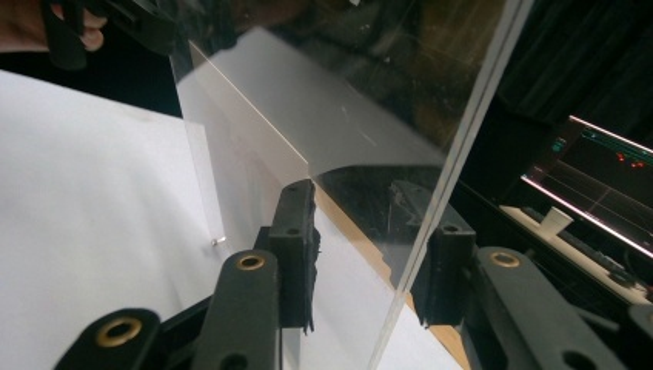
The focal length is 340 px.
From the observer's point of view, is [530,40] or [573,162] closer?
[573,162]

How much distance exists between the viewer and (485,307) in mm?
64

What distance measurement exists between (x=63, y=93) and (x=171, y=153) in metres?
0.177

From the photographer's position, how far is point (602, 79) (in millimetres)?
1872

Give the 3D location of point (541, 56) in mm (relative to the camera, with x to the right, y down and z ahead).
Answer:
(1290, -768, 1988)

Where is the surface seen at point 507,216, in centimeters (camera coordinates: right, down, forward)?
(58.8, 10.3, 107.9)

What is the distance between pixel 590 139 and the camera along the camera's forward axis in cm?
141.7

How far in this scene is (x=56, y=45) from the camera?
0.271m

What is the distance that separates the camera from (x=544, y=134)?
5.087ft

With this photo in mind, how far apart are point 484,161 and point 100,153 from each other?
1841 millimetres

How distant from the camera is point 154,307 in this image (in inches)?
11.14

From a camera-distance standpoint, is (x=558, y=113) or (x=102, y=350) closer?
(x=102, y=350)

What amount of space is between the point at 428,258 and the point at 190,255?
0.327 m

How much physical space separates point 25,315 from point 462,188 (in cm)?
115.9

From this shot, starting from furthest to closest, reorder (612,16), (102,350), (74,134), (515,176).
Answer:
(612,16) → (515,176) → (74,134) → (102,350)

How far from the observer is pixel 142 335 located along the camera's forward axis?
0.167 ft

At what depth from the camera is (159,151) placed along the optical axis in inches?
19.51
